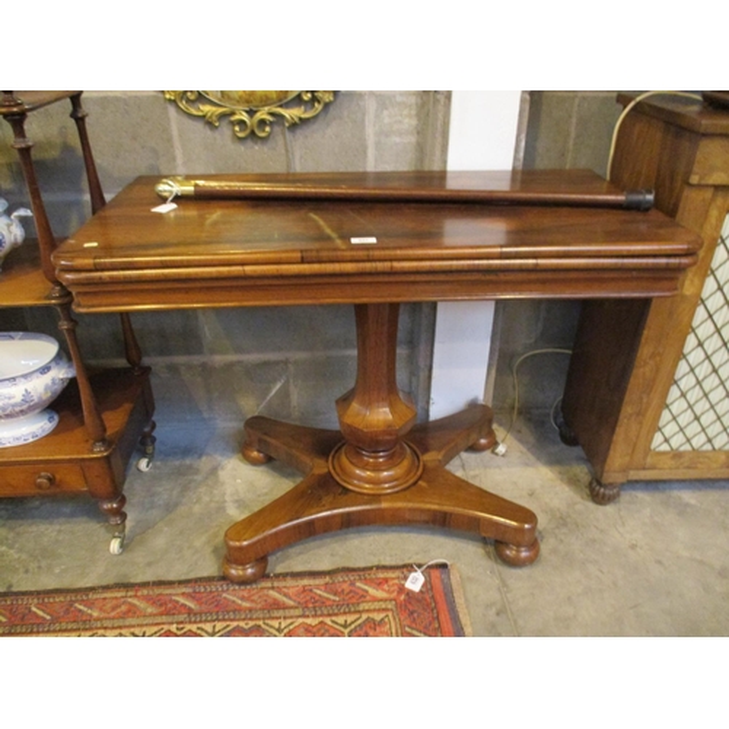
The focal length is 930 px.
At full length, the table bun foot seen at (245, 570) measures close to 0.08 meters.
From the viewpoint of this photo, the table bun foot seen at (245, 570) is 1.58 meters away.
